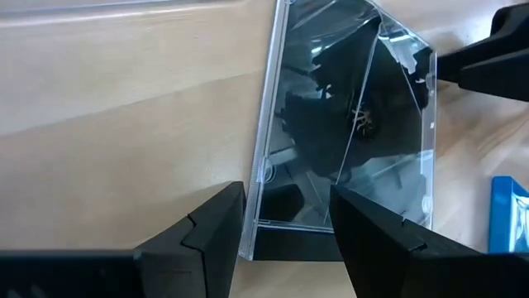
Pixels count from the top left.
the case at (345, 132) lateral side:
right
